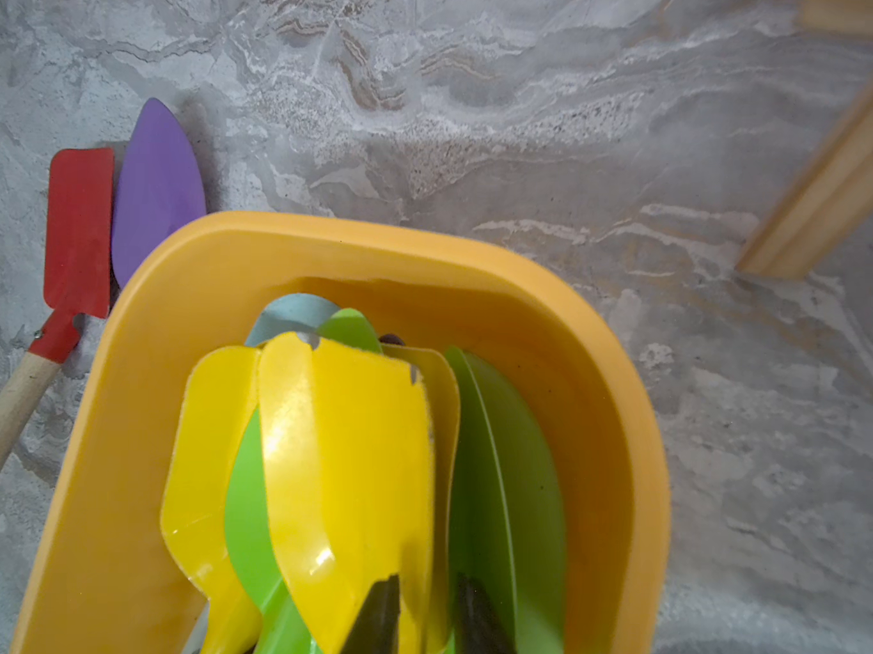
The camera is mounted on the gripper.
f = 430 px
To bring the red shovel and the gripper together by moving only the red shovel, which way should it go in the camera view: right or left?
Options: left | right
right
Between the purple blade and the image centre, which has the smaller pixel x-coordinate, the centre or the object?
Options: the object | the centre
the object
